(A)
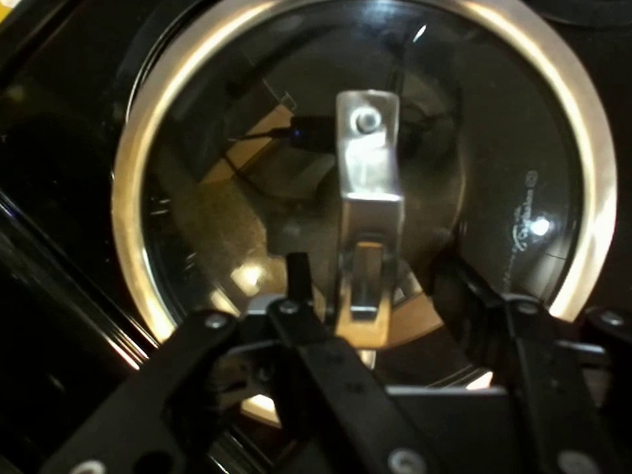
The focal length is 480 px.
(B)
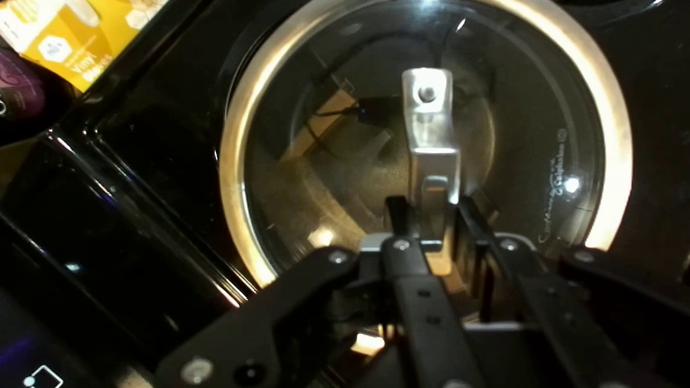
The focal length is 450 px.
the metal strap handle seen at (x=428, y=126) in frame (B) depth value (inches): 6
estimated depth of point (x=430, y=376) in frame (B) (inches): 3
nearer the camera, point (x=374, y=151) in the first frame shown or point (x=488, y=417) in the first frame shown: point (x=488, y=417) in the first frame shown
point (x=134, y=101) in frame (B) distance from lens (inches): 14
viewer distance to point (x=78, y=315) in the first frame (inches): 12
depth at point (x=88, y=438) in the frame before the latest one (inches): 3
